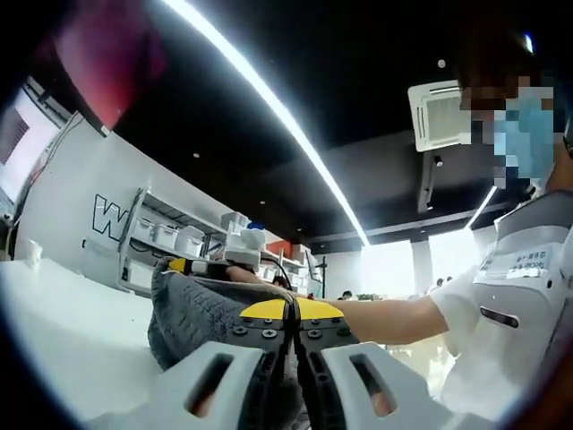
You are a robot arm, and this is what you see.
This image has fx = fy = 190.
Operator: Please give distance of point column 284, row 206 from point column 175, row 199.
A. 7.4ft B. 4.8ft
Robot: A
Operator: How far away from the viewer does point column 434, row 176 sit?
A. 9.5ft B. 2.3ft C. 1.1ft D. 4.7ft
Robot: A
Operator: Under 20ft from the camera, point column 255, row 149?
A. Yes B. No
Robot: A
